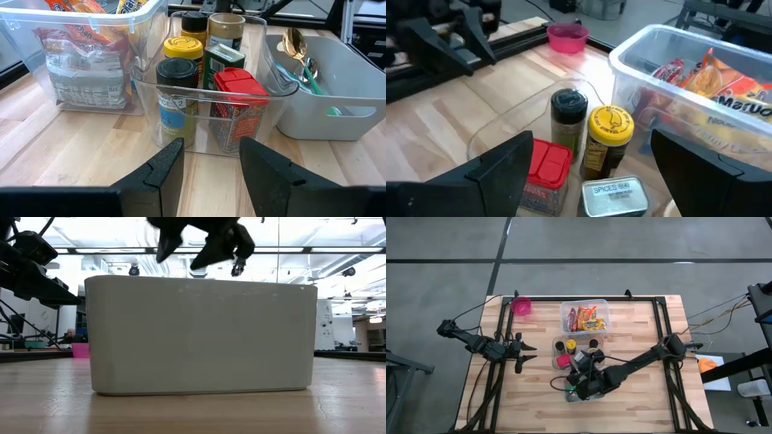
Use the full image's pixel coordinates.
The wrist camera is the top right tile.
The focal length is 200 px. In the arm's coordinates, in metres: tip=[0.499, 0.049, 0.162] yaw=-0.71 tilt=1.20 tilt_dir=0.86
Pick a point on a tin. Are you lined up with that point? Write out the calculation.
Tin: at (613, 196)
Going straight down, the gripper lands at: (588, 211)
Offset right in the image ≈ 0.024 m
Offset up in the image ≈ 0.013 m
Image right, in the arm's axes = (cos(yaw), sin(yaw)) = (cos(-0.71), sin(-0.71)) = (0.758, -0.652)
Image up, in the arm's axes = (-sin(yaw), cos(yaw)) = (0.652, 0.758)
Move = offset right * image right + offset up * image up = 0.024 * (0.758, -0.652) + 0.013 * (0.652, 0.758) = (0.027, -0.006) m
Target = tip + move = (0.499, 0.049) + (0.027, -0.006) = (0.526, 0.043) m
Distance to move = sqrt(0.027^2 + (-0.006)^2) = 0.028 m
Lined up (within 0.02 m)? 0.028 >= 0.02, so no
